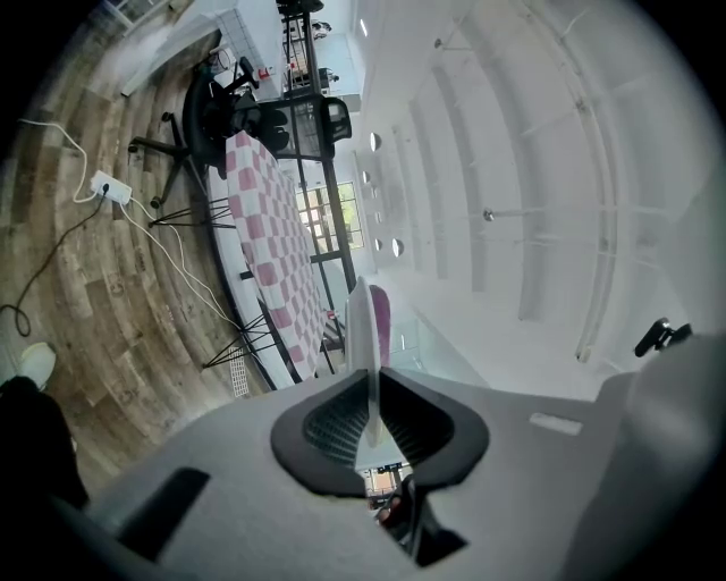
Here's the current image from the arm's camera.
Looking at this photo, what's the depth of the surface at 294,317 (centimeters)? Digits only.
74
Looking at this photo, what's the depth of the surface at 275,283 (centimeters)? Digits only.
64
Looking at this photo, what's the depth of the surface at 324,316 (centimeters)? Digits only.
129
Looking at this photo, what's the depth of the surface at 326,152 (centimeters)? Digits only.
96
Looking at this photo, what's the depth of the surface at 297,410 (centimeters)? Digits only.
6
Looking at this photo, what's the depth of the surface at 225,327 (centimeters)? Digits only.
112
